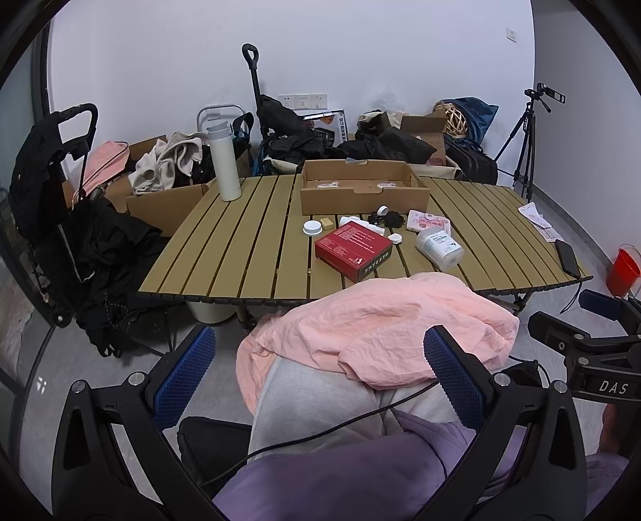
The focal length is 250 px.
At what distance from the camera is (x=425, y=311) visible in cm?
24.4

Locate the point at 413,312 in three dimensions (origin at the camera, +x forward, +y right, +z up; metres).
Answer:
(0.249, 0.103, -0.063)

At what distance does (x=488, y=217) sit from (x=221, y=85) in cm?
133.4

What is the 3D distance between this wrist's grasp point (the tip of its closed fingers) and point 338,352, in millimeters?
163

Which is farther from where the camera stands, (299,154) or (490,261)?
(299,154)

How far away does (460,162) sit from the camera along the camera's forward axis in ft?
2.672

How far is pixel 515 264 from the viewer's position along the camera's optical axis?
1.387ft

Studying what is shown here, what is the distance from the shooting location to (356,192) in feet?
1.764

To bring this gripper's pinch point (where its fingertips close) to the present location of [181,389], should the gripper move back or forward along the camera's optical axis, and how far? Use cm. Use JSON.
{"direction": "back", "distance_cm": 6.0}

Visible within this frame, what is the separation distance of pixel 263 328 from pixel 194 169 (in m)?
0.690

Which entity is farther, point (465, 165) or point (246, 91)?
point (246, 91)

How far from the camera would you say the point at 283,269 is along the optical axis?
0.439 meters

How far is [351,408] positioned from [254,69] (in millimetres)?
1127

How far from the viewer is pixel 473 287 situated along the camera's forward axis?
1.253 feet

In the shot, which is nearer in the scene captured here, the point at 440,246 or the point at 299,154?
the point at 440,246

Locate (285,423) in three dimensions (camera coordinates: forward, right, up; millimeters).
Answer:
(219, -35, -182)

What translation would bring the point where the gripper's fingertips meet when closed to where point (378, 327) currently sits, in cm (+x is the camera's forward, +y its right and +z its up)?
(12.9, 6.7, -4.6)

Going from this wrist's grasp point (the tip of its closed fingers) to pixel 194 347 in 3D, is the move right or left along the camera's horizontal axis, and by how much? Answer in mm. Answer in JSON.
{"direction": "left", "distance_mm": 50}

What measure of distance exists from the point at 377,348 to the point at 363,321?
0.040 metres

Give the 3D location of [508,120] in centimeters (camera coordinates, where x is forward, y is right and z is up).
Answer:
(100.4, 117.7, 83.4)

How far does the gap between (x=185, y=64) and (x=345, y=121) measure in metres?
0.959

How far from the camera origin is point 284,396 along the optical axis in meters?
0.260

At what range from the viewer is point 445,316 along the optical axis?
0.806 ft

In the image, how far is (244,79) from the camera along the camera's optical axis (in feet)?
3.253

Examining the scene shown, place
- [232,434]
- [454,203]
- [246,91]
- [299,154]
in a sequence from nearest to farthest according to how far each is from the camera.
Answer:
[232,434]
[454,203]
[299,154]
[246,91]

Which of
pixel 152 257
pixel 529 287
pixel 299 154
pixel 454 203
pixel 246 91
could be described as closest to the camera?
pixel 529 287

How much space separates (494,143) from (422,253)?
129.1 cm
